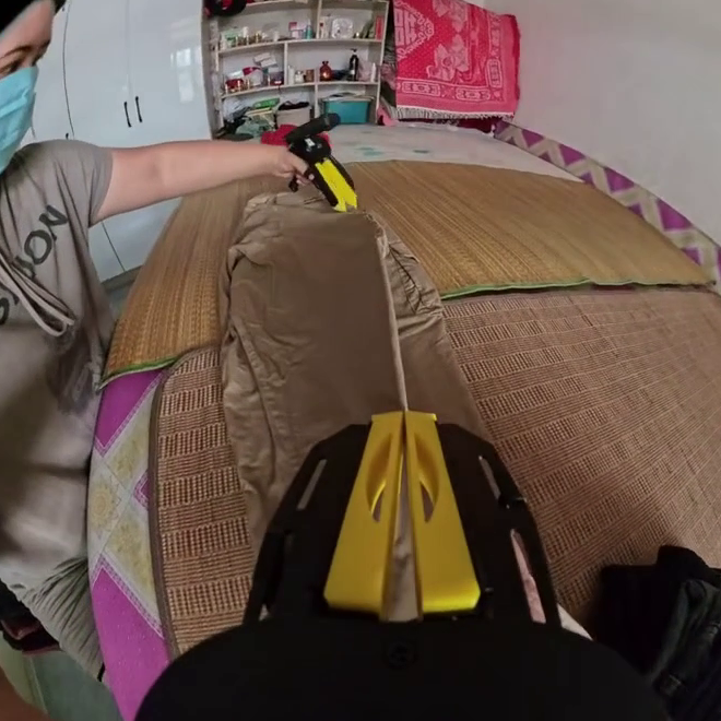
Question: Need to know if point (156, 582) is further from the camera than point (496, 158). Write 1 for yes and 0 for no.
Answer: 0

Question: Now determine: point (627, 529) or point (509, 355), which is farther from the camera?
Answer: The farther one is point (509, 355).

Question: Judging from the image, how far is point (479, 154) from point (571, 252)? Report lengths in m.
Answer: The distance is about 1.282 m.

Question: Which one is more in the foreground, point (571, 252) or point (509, 327)?
Answer: I'd say point (509, 327).

Question: Depth estimate for point (479, 154), please. Report lengths in m.
Answer: It's 1.654 m away.

